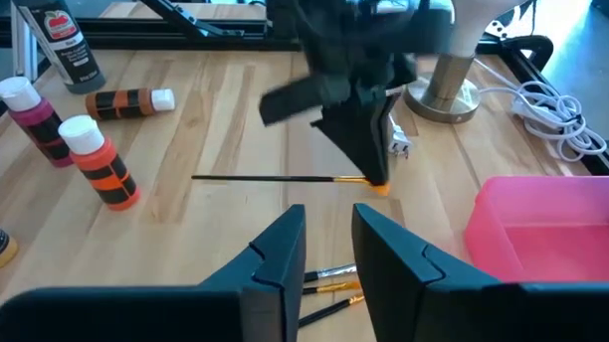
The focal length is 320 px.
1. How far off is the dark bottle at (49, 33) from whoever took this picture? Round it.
It's roughly 38 centimeters from the lens.
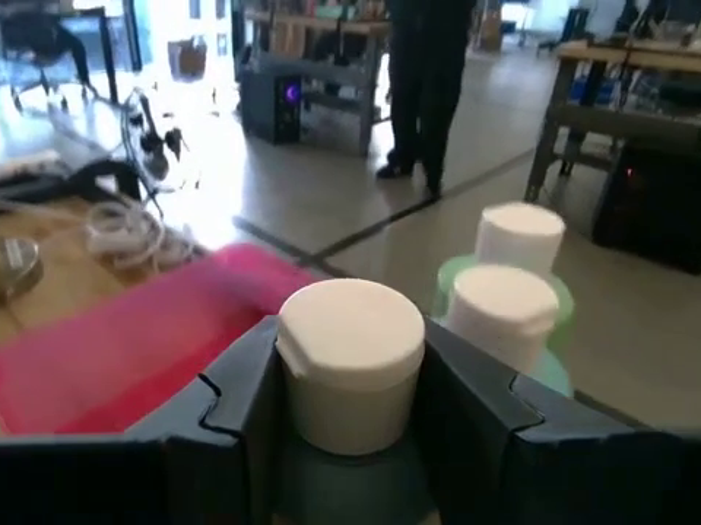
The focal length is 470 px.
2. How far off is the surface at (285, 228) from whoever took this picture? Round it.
It's roughly 237 centimeters from the lens.
